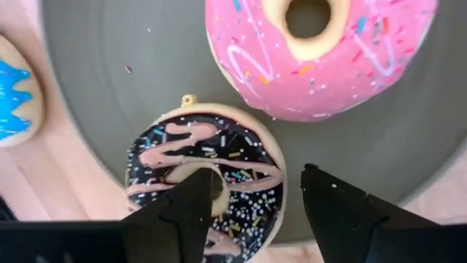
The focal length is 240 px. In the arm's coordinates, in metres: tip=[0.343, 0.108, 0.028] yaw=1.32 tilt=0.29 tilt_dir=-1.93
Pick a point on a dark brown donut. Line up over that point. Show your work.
Dark brown donut: at (252, 201)
Going straight down, the gripper lands at: (258, 172)
Error right in the picture ≈ 0.000 m
Error up in the picture ≈ -0.007 m
Picture right, in the arm's axes = (cos(yaw), sin(yaw)) = (cos(1.32), sin(1.32)) = (0.248, 0.969)
Picture up, in the arm's axes = (-sin(yaw), cos(yaw)) = (-0.969, 0.248)
Move = error right × picture right + error up × picture up = 0.000 × (0.248, 0.969) + (-0.007) × (-0.969, 0.248) = (0.007, -0.002) m
New position = tip + move = (0.343, 0.108) + (0.007, -0.002) = (0.350, 0.106) m
Distance to move = √(0.007² + (-0.002)²) = 0.007 m
Lined up already (within 0.02 m)? 0.007 < 0.02, so yes
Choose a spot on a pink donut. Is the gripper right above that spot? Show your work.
Pink donut: at (321, 47)
Going straight down, the gripper lands at: (258, 172)
Error right in the picture ≈ 0.021 m
Error up in the picture ≈ 0.055 m
Picture right, in the arm's axes = (cos(yaw), sin(yaw)) = (cos(1.32), sin(1.32)) = (0.248, 0.969)
Picture up, in the arm's axes = (-sin(yaw), cos(yaw)) = (-0.969, 0.248)
Move = error right × picture right + error up × picture up = 0.021 × (0.248, 0.969) + 0.055 × (-0.969, 0.248) = (-0.048, 0.034) m
New position = tip + move = (0.343, 0.108) + (-0.048, 0.034) = (0.295, 0.142) m
Distance to move = √((-0.048)² + 0.034²) = 0.059 m
Lined up (within 0.02 m)? 0.059 ≥ 0.02, so no
